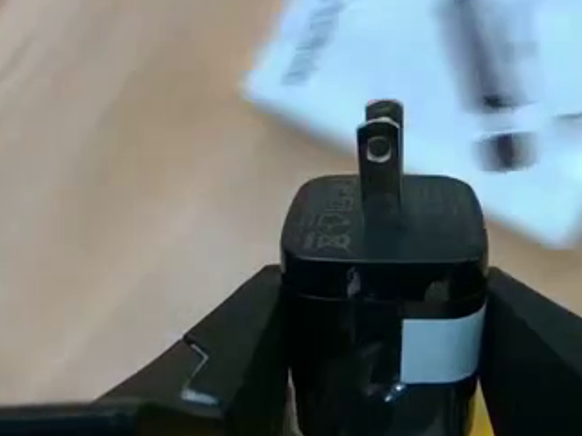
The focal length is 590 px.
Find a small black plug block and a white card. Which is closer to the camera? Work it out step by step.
Small black plug block: pixel (384, 301), depth ≈ 8.7 cm
White card: pixel (483, 31), depth ≈ 17.3 cm
Compare the depths: 8.7 < 17.3
Closer to the camera: small black plug block
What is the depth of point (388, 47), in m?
0.17
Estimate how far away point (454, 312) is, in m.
0.09
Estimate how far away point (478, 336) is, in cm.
9.1
